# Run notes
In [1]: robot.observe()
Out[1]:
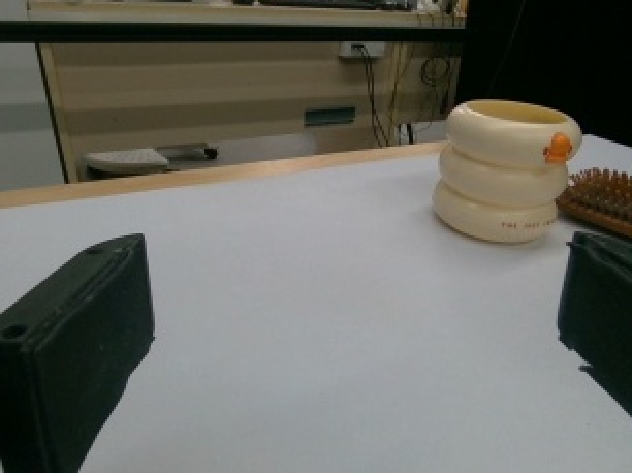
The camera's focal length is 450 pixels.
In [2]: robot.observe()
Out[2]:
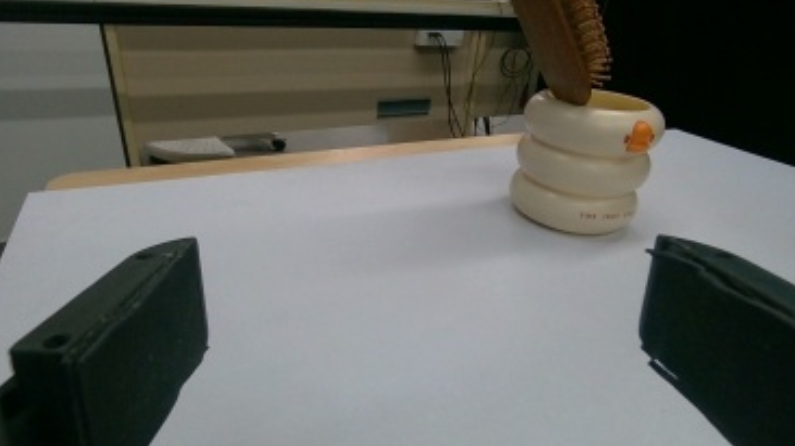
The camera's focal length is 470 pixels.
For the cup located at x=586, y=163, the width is 0.100 m.
